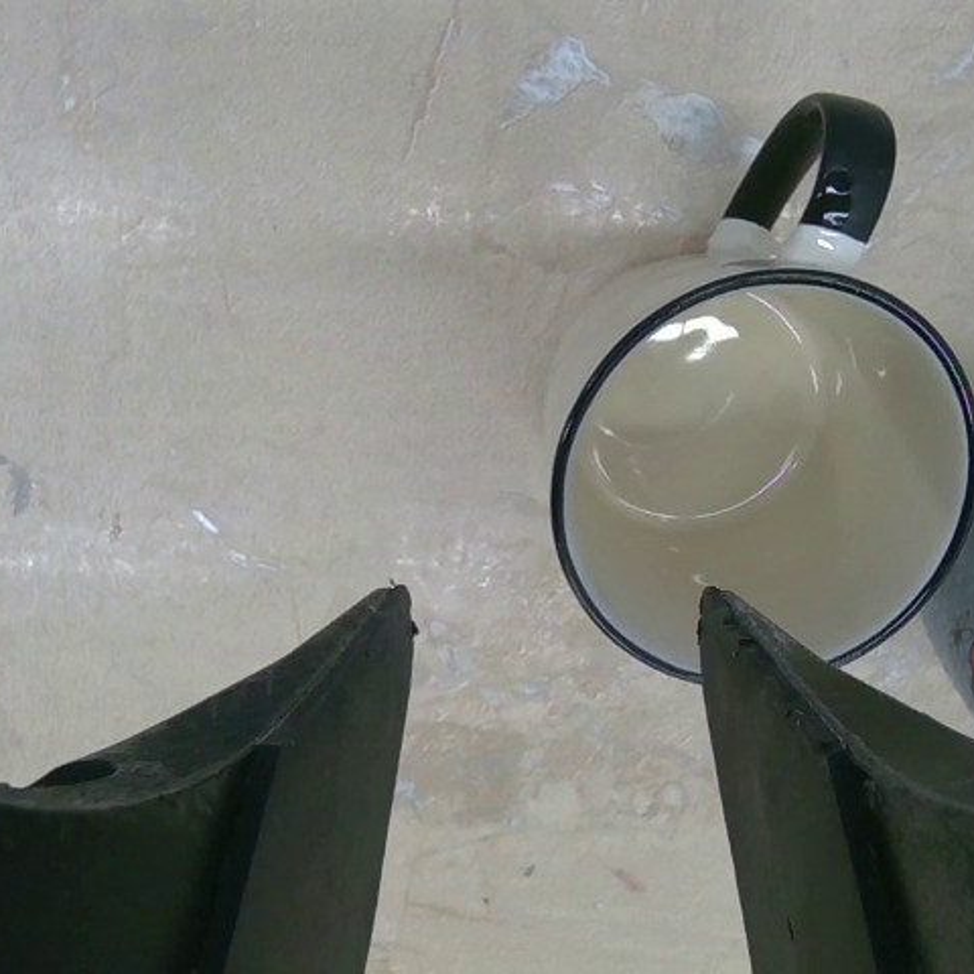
Which edge of the photo, right or left, is the white mug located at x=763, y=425 nearer to?
Right.
Suppose a depth-based mist overlay is applied to the picture. Which of the black handle or the white mug would be hidden less by the mist?
The black handle.
